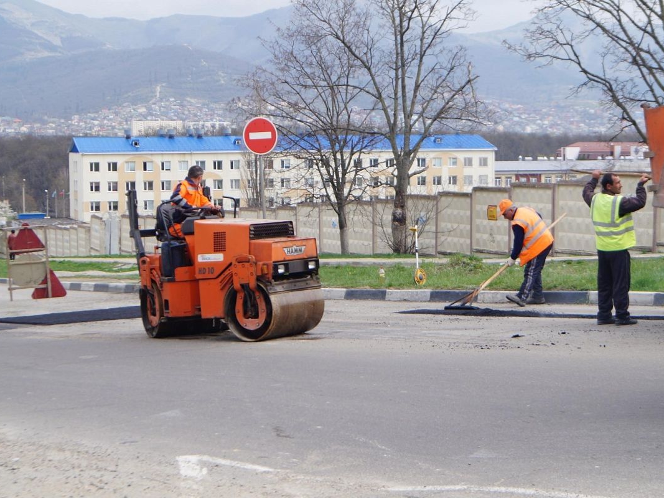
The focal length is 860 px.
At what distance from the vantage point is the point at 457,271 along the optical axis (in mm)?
15647

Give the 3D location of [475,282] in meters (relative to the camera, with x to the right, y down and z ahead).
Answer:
(2.35, 0.55, 14.08)

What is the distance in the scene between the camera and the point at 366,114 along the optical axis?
95.6 ft

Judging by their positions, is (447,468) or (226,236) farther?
(226,236)

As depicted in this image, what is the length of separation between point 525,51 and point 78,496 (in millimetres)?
21329

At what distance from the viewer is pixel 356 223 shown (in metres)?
31.7

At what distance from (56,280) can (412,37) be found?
14.7m

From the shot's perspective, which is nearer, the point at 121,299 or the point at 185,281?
the point at 185,281

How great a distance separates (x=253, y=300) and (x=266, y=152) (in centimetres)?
458

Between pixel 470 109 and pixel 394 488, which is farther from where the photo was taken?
pixel 470 109

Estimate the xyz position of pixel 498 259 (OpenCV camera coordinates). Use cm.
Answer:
(386, 25, 1991)

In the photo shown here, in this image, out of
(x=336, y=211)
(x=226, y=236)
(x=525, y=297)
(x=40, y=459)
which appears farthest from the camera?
(x=336, y=211)

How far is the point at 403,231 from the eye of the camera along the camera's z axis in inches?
1076

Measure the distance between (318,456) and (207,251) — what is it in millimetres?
4716

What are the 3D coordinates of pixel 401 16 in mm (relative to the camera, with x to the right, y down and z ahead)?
(2152, -7177, 26538)

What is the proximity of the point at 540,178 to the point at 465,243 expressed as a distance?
42209 mm

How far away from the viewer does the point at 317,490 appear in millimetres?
4684

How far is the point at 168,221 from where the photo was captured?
995 cm

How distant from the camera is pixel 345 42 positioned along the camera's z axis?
26.8 metres

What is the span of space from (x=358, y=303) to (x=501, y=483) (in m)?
9.50

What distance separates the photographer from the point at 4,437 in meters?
6.05

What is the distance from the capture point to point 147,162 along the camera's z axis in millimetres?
79694

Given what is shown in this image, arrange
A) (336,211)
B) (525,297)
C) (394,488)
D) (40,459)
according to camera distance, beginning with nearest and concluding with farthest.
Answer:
(394,488) → (40,459) → (525,297) → (336,211)
